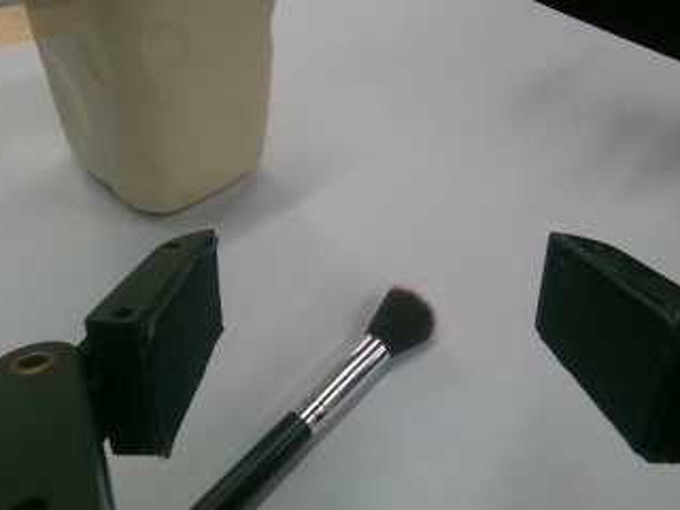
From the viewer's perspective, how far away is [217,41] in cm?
17.6

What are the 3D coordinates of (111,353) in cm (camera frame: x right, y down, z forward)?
(-3.4, 1.5, 6.7)

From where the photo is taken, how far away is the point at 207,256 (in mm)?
93

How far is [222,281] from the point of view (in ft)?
0.689

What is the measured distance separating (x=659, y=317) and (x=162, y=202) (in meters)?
0.196

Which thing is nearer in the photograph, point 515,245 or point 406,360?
point 406,360

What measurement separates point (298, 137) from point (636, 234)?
0.726 feet

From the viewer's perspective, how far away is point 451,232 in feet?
0.855

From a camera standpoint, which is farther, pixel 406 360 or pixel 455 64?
pixel 455 64

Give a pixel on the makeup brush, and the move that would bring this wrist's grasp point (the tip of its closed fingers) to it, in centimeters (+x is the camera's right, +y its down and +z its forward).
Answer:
[341,392], offset (-0.8, 5.0, 6.4)

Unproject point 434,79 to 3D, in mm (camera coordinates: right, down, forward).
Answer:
(76, -142, 374)

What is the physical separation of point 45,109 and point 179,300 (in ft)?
0.836

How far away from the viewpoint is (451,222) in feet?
0.873

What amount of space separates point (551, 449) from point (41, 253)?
23.2 cm

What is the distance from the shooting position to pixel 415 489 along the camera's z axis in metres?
0.167

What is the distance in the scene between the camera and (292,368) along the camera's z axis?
18.8 cm

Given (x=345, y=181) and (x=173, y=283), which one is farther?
(x=345, y=181)

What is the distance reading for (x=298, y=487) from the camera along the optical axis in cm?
16.0
